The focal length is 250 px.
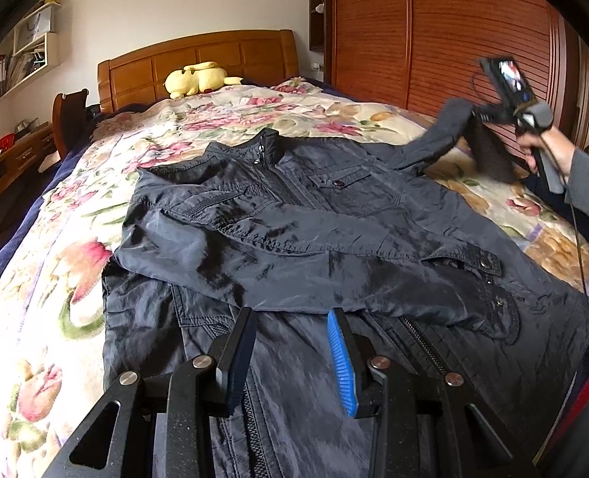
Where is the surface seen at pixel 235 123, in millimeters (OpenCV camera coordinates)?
(-201, -400, 788)

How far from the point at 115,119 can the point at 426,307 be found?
1618 mm

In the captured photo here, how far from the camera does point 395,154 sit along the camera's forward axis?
0.469 m

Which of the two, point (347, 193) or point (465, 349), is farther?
point (347, 193)

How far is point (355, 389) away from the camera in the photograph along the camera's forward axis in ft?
0.217

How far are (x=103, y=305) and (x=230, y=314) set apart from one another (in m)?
0.152

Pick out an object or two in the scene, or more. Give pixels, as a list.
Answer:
- bedspread (54, 265)

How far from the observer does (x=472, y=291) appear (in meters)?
0.185

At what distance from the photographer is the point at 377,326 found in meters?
0.181

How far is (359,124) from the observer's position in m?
0.704

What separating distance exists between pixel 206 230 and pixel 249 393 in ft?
0.602

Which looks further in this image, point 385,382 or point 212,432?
point 212,432

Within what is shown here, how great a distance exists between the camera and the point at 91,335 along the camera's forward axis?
0.183 meters

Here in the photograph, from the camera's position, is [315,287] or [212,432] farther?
[315,287]

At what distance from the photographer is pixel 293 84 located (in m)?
1.387

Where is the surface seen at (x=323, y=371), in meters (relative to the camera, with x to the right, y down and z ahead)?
(0.020, 0.090, 0.155)

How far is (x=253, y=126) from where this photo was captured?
72.7 cm

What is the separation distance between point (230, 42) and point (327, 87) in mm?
768
